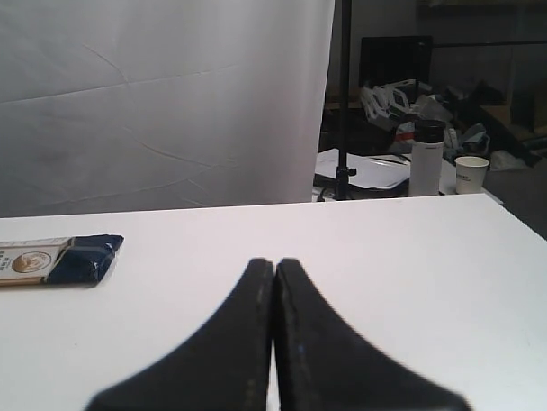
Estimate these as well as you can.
the spot at pixel 536,136 depth value (cm): 346.6
the spot at pixel 417,240 or the spot at pixel 130,32 in front: spot at pixel 417,240
camera depth of the spot at pixel 459,115 (cm): 368.9
